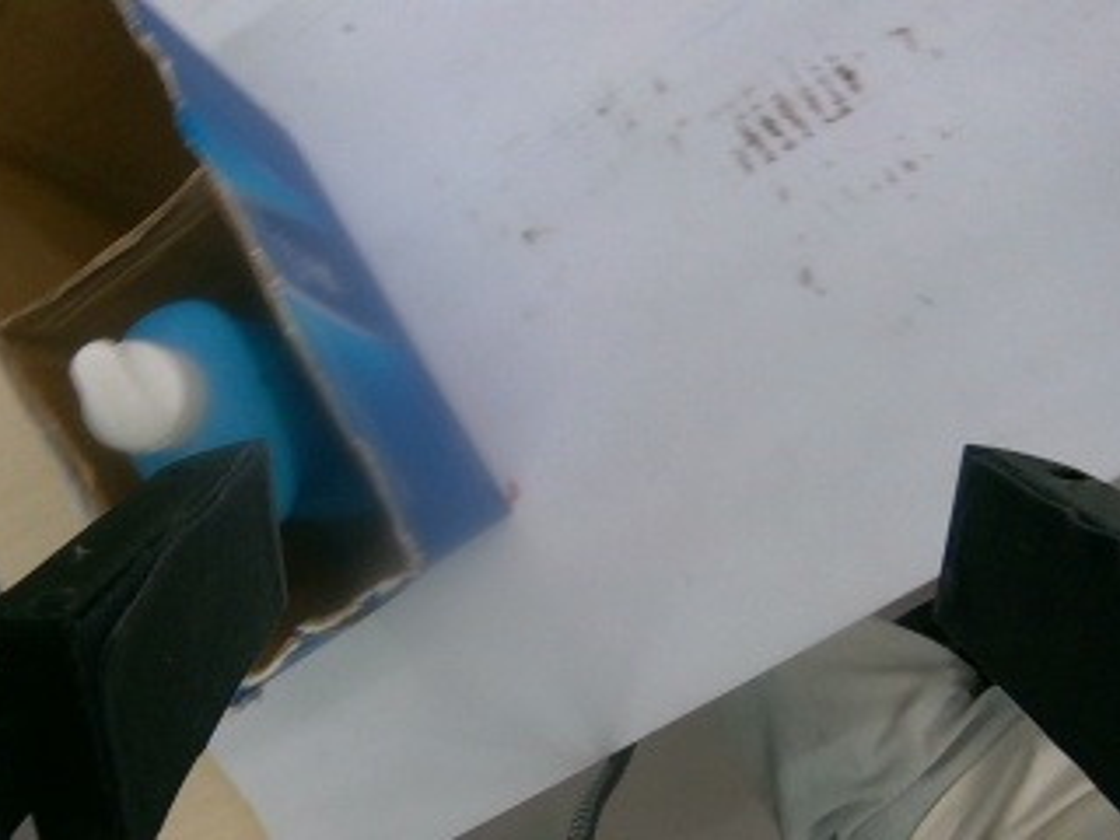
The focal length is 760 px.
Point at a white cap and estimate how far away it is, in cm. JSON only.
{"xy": [138, 383], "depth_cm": 21.8}
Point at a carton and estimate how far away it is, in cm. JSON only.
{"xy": [120, 197], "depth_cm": 39.1}
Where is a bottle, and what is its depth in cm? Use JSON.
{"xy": [190, 390], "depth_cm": 22.9}
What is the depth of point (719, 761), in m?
0.933
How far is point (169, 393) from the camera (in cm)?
22.2
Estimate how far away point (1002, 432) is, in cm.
37.3
